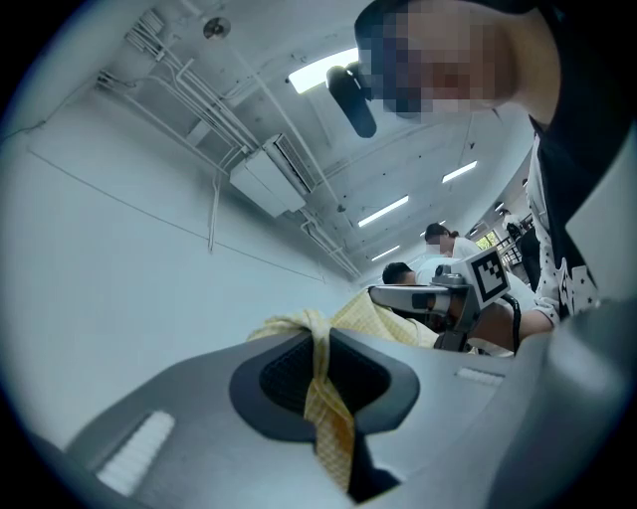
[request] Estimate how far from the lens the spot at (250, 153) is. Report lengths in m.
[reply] 1.462 m
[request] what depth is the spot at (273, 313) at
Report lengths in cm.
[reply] 146.1 cm
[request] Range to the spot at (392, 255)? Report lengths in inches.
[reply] 222.5 in
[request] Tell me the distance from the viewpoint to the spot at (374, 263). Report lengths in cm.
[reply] 593.6 cm
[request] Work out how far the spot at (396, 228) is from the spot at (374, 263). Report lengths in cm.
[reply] 167.6 cm
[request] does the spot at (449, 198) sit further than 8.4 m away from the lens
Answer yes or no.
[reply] No
